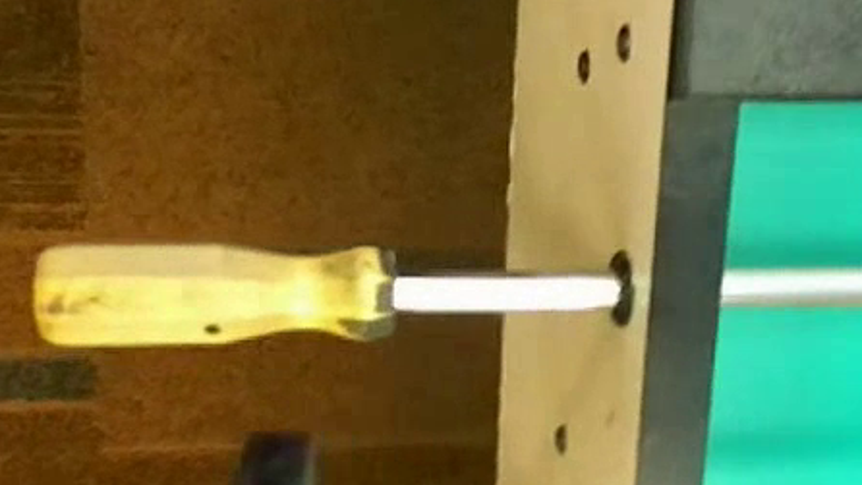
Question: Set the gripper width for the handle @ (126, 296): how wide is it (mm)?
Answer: 34 mm

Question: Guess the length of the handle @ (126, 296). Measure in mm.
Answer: 117 mm

